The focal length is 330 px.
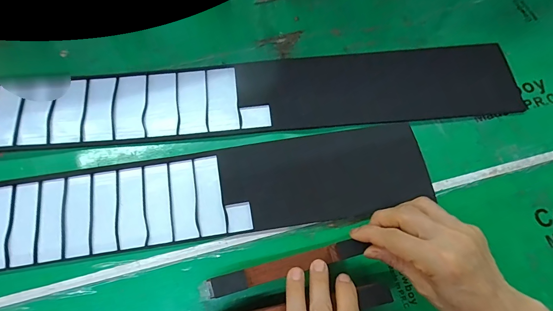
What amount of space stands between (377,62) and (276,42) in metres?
0.133

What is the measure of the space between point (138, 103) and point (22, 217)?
0.178 metres

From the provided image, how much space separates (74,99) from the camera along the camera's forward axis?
0.380m

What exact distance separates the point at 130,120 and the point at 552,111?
0.502 meters

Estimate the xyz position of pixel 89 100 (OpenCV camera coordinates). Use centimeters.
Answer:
(-23.1, -6.8, 38.4)

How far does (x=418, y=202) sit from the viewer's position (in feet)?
0.924

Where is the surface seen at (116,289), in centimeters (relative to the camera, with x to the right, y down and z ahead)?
(-16.2, 13.5, 31.2)

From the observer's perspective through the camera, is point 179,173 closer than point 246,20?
Yes

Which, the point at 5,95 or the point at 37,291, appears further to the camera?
the point at 5,95

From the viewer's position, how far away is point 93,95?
1.267ft

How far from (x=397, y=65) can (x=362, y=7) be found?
103mm

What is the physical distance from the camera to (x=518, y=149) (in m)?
0.397

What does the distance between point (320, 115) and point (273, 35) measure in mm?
133

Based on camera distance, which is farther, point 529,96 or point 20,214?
point 529,96

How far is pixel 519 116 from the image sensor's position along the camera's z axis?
0.409 m

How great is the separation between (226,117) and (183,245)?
0.153 metres

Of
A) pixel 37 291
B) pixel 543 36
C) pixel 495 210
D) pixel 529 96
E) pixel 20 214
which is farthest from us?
pixel 543 36

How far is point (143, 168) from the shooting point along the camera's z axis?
0.357m

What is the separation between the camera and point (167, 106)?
38.7cm

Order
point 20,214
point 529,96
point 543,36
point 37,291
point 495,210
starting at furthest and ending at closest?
point 543,36 → point 529,96 → point 495,210 → point 20,214 → point 37,291

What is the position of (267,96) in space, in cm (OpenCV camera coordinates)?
(-1.3, -7.0, 39.7)

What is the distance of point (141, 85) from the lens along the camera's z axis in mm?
396

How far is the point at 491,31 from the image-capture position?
0.481m
